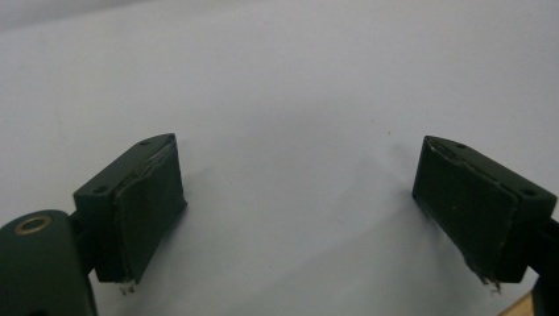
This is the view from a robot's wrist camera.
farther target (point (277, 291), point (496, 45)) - Point (496, 45)
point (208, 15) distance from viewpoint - 7 inches
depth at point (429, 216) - 4 inches
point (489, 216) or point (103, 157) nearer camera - Point (489, 216)
